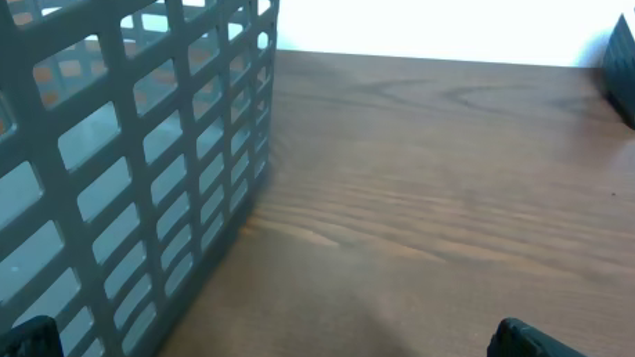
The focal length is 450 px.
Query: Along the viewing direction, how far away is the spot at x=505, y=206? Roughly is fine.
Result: ~37 centimetres.
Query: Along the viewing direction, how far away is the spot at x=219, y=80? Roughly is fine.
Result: ~22 centimetres.
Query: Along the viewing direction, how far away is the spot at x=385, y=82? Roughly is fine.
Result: ~53 centimetres.
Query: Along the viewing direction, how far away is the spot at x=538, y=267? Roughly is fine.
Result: ~32 centimetres.
